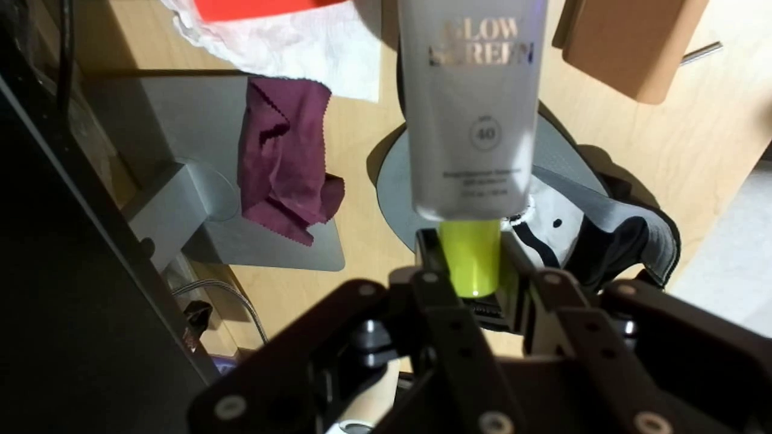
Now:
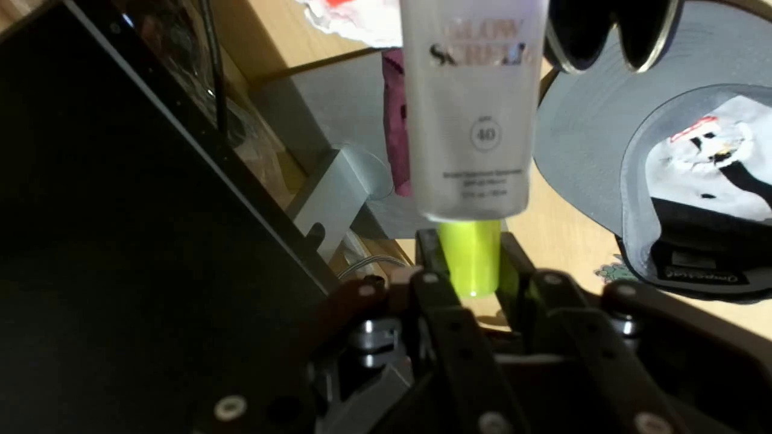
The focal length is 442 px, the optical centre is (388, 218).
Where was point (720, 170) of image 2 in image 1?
[511, 227]
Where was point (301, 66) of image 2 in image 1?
[154, 70]
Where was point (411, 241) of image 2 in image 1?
[249, 267]
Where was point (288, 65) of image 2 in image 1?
[139, 66]
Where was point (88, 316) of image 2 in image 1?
out of view
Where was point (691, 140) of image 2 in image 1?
hidden
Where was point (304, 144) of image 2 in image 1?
[143, 152]
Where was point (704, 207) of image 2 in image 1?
hidden
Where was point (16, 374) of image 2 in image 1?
out of view
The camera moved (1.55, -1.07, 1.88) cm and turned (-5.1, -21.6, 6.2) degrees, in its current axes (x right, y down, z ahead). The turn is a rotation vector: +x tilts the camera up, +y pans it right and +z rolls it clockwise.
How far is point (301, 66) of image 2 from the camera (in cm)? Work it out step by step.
Same point in image 1: (154, 70)
Lens distortion: small
Without the rotation = (154, 70) rotated by (5.1, 21.6, -6.2) degrees = (321, 61)
Parallax in x = 321 - 301 = 20 px
Pixels from centre = 321 - 388 = -67 px
Depth = (focal length * move right - pixels from centre * move ahead) / parallax = (442 * 1.55 - (-67) * 1.88) / 20 = (685.1 - (-125.96)) / 20 = 811.06 / 20 = 40.6 cm
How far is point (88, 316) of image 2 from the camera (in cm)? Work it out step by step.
Same point in image 1: out of view, so can't triangulate
Estimated depth ~ 23.1 cm
